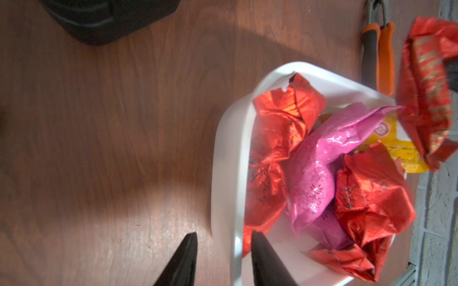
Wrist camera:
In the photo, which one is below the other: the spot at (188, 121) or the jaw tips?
the jaw tips
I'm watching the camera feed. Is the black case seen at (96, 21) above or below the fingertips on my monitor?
above
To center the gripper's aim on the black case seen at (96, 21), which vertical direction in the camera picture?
up
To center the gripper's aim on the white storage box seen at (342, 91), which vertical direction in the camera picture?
up
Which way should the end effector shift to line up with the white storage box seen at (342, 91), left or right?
right
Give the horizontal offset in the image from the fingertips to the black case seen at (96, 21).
left by 64 millimeters
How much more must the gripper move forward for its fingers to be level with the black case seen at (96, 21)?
34 millimeters
